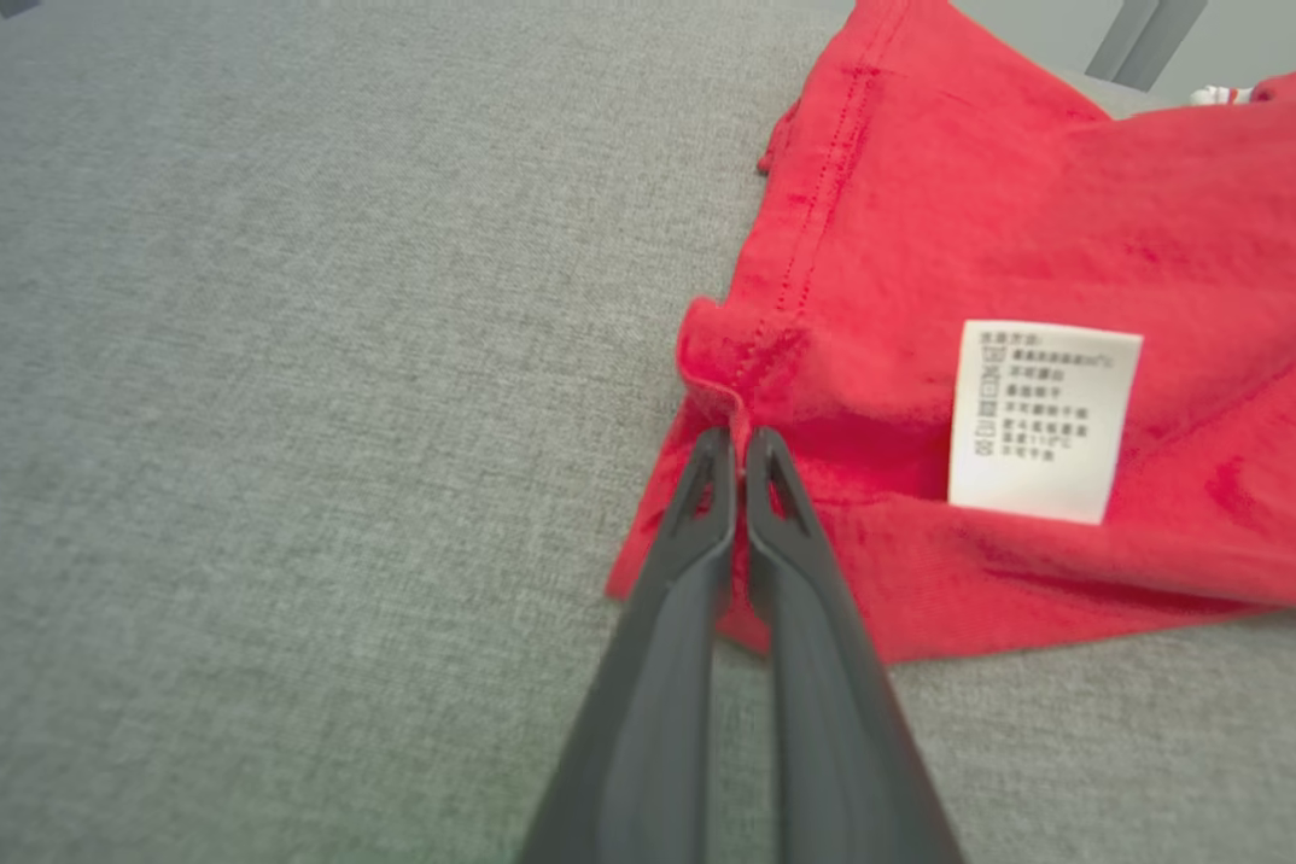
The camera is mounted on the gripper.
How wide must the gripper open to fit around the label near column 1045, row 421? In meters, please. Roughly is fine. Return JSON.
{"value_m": 0.03}
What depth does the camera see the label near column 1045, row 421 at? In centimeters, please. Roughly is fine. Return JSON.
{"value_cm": 10}
